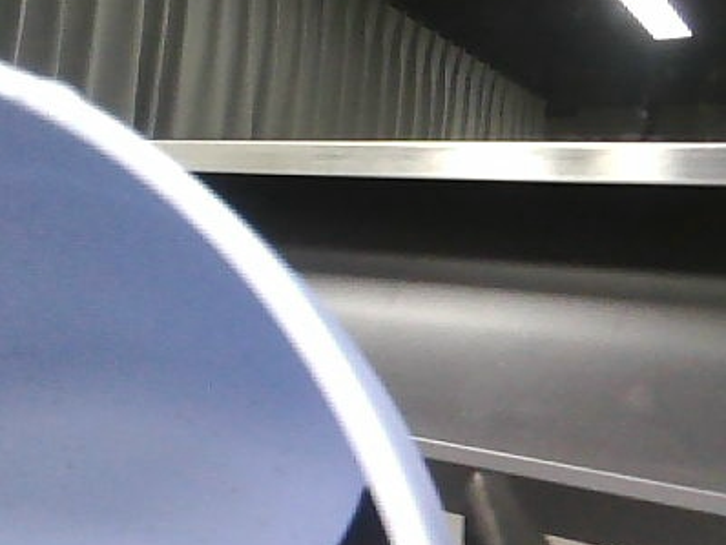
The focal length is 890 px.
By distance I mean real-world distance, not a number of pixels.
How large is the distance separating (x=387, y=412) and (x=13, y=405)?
91 millimetres

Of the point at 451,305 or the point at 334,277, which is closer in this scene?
the point at 451,305

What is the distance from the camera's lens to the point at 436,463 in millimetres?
345

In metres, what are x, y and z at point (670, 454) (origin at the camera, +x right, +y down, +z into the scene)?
(0.110, 0.066, 0.312)

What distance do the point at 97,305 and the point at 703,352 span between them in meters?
0.250

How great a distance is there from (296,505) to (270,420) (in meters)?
0.015

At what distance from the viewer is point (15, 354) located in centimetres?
16.3

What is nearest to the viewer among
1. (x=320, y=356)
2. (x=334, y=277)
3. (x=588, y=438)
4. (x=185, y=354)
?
(x=320, y=356)

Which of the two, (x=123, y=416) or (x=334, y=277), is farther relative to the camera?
(x=334, y=277)

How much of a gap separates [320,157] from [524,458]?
0.141 m

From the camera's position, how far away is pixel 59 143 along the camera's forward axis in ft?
0.441

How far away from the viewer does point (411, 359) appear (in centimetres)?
38.7

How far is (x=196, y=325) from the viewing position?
0.150 m

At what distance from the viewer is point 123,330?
157mm

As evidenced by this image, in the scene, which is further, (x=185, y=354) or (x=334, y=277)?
(x=334, y=277)

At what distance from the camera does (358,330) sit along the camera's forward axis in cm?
40.9

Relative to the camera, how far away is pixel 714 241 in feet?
1.061

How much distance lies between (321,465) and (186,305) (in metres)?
0.034

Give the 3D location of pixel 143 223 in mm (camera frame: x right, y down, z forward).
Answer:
(-34, -7, 142)

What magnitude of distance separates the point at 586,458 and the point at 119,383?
0.211m

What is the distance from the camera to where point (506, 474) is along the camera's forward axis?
331 millimetres

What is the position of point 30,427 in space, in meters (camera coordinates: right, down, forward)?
(-0.059, 0.028, 0.166)

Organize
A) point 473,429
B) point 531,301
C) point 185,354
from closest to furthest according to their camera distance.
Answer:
point 185,354 < point 473,429 < point 531,301
